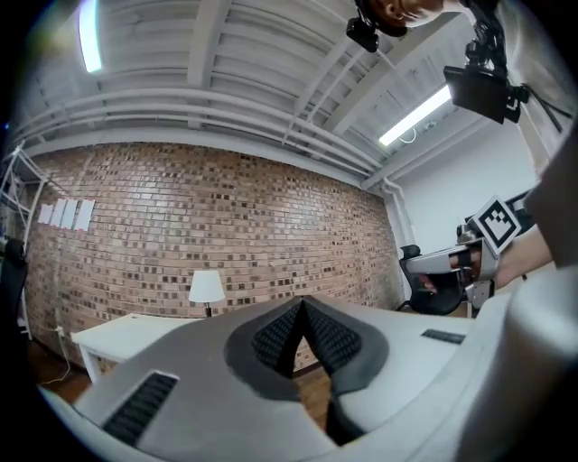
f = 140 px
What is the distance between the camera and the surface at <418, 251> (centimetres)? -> It's roughly 137cm from the lens.
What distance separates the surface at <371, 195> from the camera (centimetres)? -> 233cm.
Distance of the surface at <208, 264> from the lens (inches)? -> About 36in from the camera.
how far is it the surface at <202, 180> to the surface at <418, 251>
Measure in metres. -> Roughly 2.53m.
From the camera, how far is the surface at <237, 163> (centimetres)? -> About 125cm.
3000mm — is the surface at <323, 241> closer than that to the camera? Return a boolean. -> true
